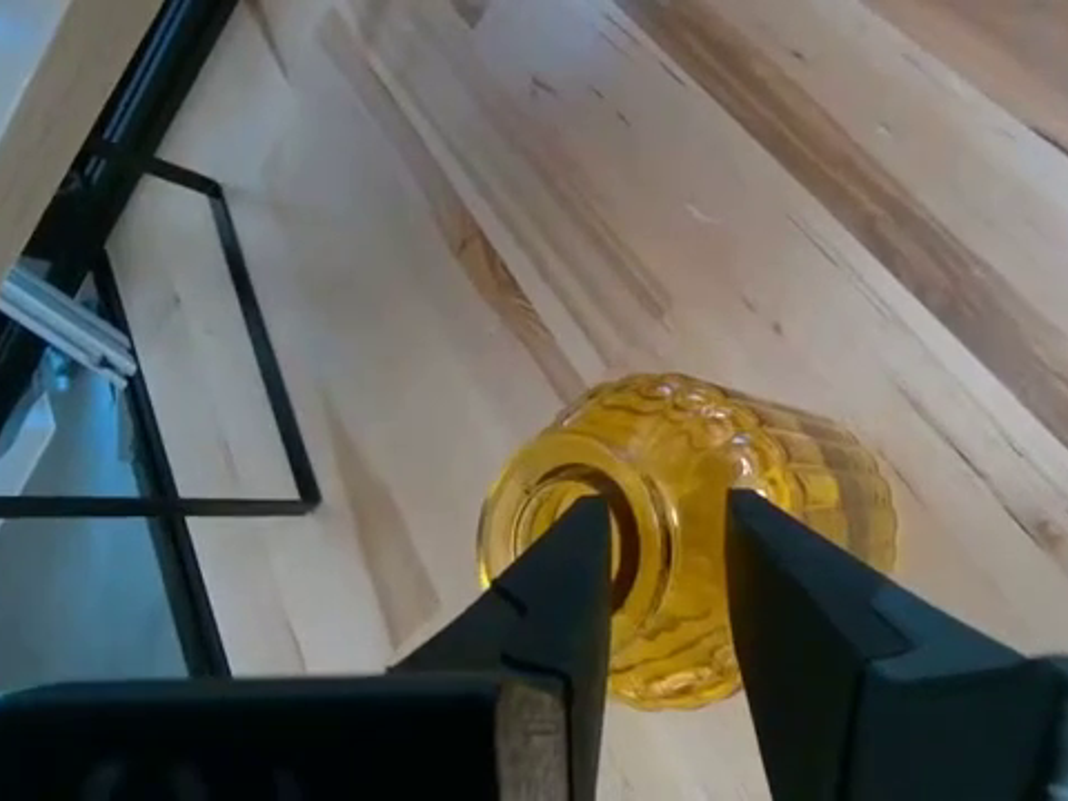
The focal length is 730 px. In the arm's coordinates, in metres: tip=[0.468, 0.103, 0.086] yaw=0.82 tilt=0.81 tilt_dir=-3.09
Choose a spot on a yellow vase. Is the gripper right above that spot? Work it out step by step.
Yellow vase: pixel (661, 441)
Spot straight below the gripper: (671, 525)
Error right in the image ≈ 0.001 m
Error up in the image ≈ 0.012 m
Image right, in the arm's axes = (cos(yaw), sin(yaw)) = (cos(0.82), sin(0.82)) = (0.682, 0.731)
Image up, in the arm's axes = (-sin(yaw), cos(yaw)) = (-0.731, 0.682)
Move = error right × image right + error up × image up = 0.001 × (0.682, 0.731) + 0.012 × (-0.731, 0.682) = (-0.008, 0.009) m
New position = tip + move = (0.468, 0.103) + (-0.008, 0.009) = (0.460, 0.112) m
Distance to move = √((-0.008)² + 0.009²) = 0.012 m
Lined up (within 0.02 m)? 0.012 < 0.02, so yes
